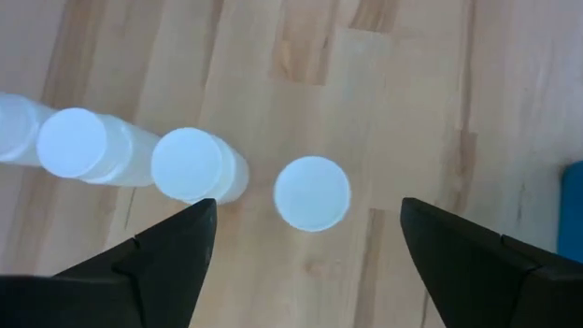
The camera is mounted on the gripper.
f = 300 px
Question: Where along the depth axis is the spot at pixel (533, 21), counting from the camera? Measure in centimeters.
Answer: 23

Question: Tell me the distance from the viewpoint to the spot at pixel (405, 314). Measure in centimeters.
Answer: 20

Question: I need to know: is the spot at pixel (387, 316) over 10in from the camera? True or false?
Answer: false

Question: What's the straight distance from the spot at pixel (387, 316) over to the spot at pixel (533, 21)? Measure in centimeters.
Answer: 24

